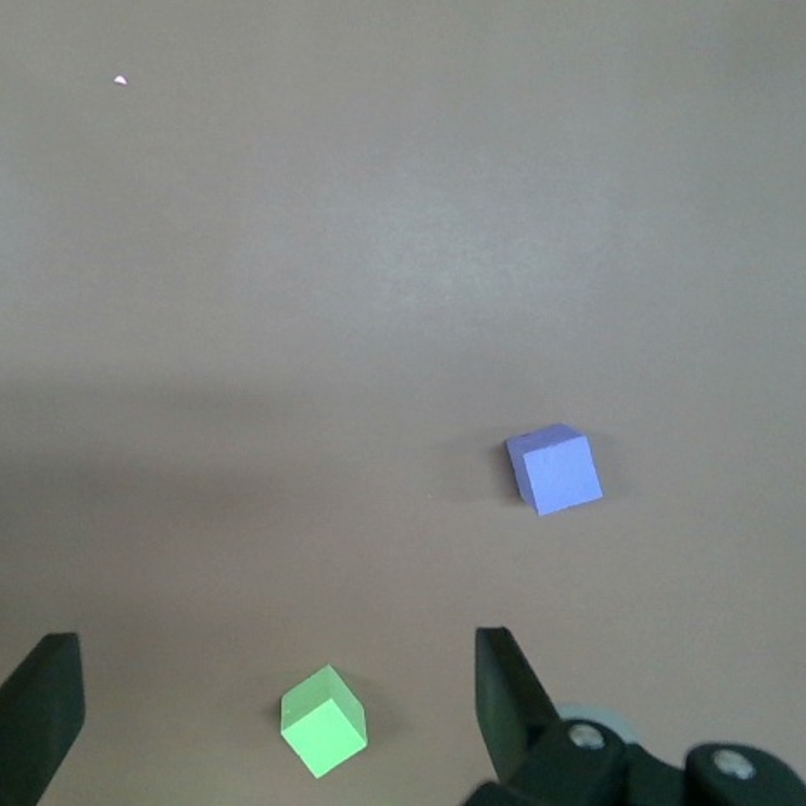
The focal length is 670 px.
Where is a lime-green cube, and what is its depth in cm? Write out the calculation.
Location: (325, 722)
Edges: (295, 685), (349, 757)
Span in pixels = √((349 - 295)² + (757 - 685)²) = 90 px
Real span ≈ 8.4 cm
Depth = focal length × real span / span in pixels = 670 × 8.4 / 90 = 62.5 cm
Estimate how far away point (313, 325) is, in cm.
62.9
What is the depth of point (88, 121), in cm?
60.6
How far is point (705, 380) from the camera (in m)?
0.631
